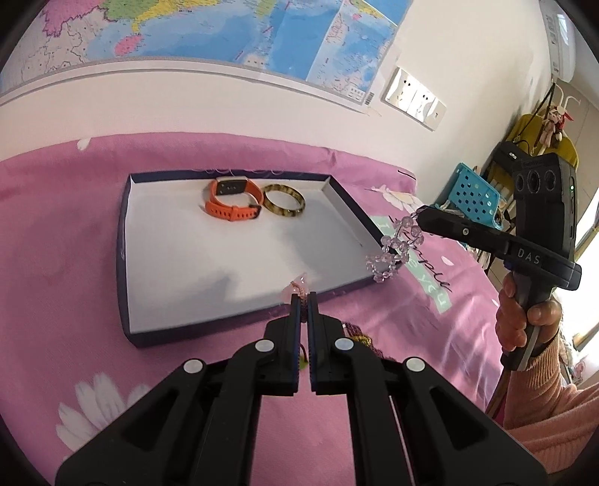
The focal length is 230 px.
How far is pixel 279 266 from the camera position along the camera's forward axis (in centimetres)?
23.5

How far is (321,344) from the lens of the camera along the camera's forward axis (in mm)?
81

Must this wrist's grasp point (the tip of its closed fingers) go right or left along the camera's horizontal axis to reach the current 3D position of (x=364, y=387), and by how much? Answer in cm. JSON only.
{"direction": "right", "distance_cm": 1.9}

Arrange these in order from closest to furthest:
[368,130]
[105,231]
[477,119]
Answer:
[105,231] < [368,130] < [477,119]

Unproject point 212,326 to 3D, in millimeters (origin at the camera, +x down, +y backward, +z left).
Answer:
(61, -148, 63)

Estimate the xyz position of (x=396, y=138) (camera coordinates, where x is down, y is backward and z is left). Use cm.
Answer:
(-25.5, -49.4, -23.4)

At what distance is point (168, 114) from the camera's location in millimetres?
252

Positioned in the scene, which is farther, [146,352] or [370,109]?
[370,109]

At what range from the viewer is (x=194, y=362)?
67 mm

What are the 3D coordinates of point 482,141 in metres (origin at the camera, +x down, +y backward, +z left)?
(-0.440, -0.703, -0.795)

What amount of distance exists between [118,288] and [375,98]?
1.636 ft

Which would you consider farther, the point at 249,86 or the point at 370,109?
the point at 370,109

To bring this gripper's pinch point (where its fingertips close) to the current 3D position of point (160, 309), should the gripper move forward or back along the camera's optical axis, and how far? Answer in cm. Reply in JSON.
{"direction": "forward", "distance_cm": 2.3}

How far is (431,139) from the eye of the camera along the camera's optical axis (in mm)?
554

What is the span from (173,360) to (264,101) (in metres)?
0.354

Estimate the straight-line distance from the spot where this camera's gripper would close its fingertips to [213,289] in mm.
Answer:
95

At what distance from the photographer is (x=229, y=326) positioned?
0.526 ft

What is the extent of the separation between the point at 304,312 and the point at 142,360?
0.127m

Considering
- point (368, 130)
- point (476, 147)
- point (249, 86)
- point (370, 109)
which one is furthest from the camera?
point (476, 147)

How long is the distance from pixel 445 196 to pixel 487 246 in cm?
89.3

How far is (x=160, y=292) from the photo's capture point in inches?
6.39

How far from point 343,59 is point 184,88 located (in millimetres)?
259

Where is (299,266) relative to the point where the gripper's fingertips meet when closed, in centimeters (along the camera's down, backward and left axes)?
(-0.8, -11.5, 0.2)

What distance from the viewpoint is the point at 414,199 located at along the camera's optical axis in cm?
55.1

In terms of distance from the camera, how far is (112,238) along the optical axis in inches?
6.82

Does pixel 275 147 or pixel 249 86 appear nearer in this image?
pixel 249 86

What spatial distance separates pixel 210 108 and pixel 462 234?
34.6 cm
